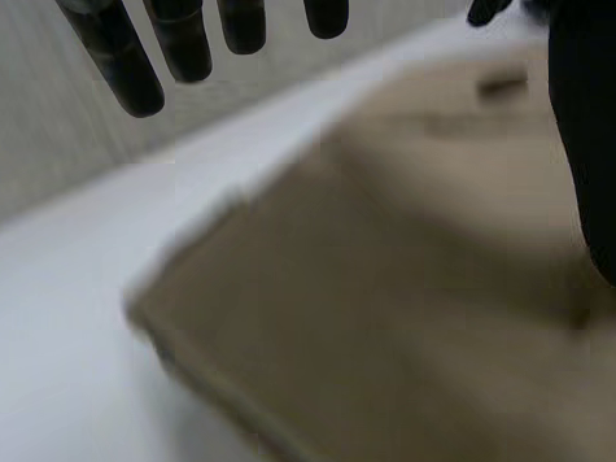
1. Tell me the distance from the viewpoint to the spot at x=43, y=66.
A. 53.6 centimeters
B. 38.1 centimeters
A
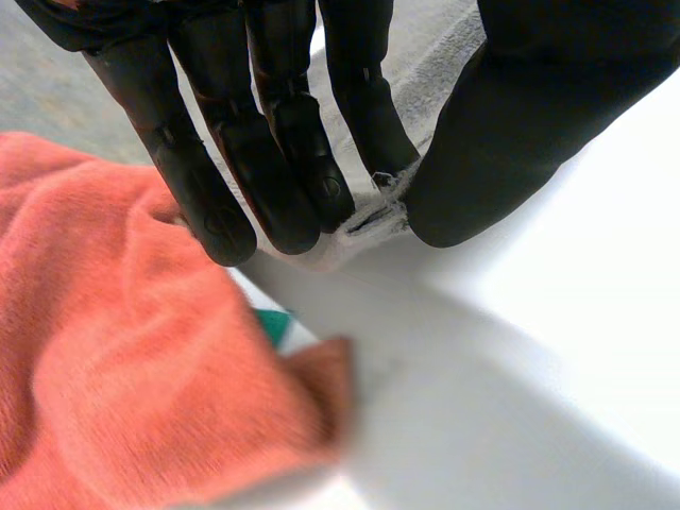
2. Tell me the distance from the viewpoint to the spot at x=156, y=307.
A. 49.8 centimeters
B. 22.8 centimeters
B
